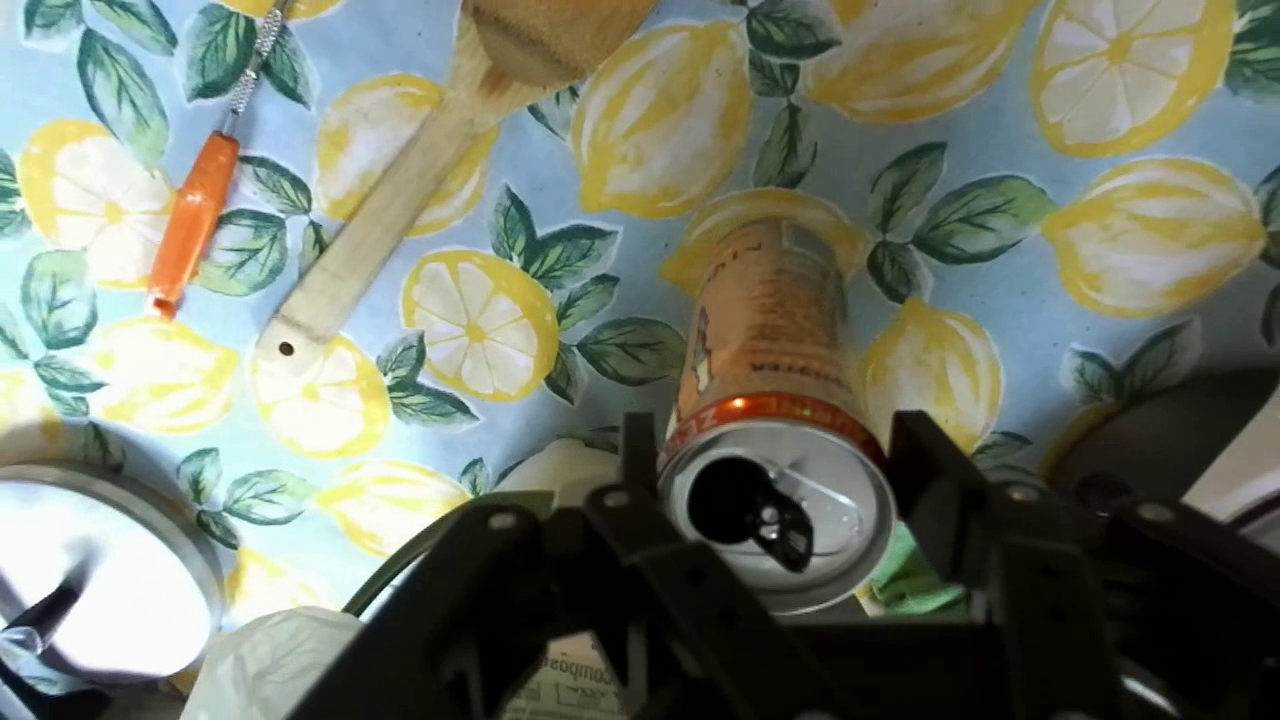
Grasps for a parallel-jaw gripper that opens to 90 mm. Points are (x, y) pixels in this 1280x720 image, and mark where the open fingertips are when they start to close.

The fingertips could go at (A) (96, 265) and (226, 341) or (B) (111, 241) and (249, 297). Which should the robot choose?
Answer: B

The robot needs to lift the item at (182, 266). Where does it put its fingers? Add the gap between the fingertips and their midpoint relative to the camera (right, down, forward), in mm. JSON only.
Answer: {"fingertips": [[159, 195], [242, 245]], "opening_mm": 40, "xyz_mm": [-202, -66, 334]}

